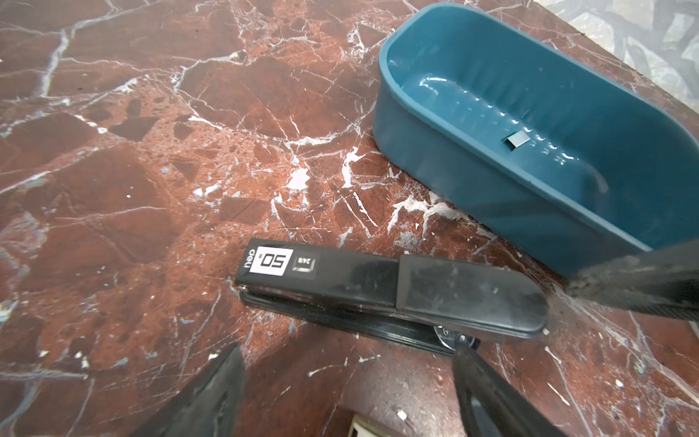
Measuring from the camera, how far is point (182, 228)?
0.530 ft

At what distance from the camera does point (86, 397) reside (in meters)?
0.119

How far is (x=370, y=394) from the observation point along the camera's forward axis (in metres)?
0.140

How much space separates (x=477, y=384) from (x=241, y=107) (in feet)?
0.784

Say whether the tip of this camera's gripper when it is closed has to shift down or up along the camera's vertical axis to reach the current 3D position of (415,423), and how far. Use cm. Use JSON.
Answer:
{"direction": "down", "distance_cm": 5.7}

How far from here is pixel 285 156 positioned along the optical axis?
20.2cm

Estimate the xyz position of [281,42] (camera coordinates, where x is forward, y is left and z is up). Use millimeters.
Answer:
(266, 73, 177)

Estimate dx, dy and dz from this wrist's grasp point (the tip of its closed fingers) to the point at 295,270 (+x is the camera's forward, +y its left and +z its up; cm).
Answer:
(2.8, 2.5, 2.6)

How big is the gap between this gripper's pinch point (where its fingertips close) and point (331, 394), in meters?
0.060

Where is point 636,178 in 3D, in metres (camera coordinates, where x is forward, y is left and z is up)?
(0.213, -0.251, 0.031)

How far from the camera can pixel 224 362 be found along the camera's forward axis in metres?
0.081

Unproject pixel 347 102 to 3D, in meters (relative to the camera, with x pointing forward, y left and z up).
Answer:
(0.242, 0.001, 0.106)

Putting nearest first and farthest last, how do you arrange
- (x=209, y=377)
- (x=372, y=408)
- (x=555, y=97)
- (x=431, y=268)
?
(x=209, y=377)
(x=431, y=268)
(x=372, y=408)
(x=555, y=97)

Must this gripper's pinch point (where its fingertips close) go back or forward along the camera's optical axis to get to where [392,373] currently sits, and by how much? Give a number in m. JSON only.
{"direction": "forward", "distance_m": 0.052}

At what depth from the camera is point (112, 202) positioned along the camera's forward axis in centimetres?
16.1

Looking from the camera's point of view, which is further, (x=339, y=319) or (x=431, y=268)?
(x=339, y=319)

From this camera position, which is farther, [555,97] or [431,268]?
[555,97]

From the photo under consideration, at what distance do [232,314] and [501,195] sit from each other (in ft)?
0.591

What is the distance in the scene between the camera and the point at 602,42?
454 millimetres

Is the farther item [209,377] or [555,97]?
[555,97]

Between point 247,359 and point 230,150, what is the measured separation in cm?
14.2

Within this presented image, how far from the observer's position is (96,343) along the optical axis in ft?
0.423

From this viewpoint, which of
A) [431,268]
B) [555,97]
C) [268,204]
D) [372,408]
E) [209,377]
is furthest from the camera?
[555,97]

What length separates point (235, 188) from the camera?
18.1cm

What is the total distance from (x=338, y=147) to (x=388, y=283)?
13.5 cm

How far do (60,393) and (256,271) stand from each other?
0.107 metres

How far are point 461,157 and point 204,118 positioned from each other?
7.97 inches
